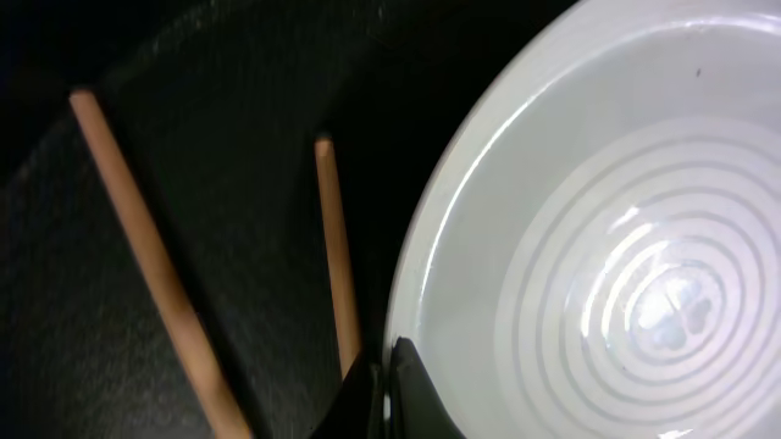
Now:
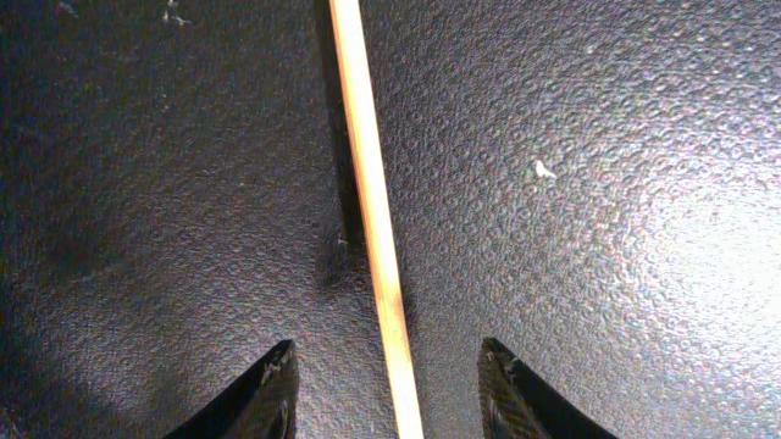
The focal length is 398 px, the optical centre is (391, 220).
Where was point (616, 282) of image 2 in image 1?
out of view
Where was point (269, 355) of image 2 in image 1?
on the gripper
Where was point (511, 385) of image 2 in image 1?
on the gripper
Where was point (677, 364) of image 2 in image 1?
out of view
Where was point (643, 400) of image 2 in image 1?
out of view
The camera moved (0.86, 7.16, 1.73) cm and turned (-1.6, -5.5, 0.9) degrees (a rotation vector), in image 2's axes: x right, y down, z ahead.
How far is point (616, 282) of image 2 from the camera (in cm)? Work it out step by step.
Match in image 1: out of view, so can't triangulate
Depth ≈ 11.1 cm
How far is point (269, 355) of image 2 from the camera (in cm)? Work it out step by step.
Match in image 1: it moves with the camera, so can't triangulate
Depth ≈ 8.3 cm
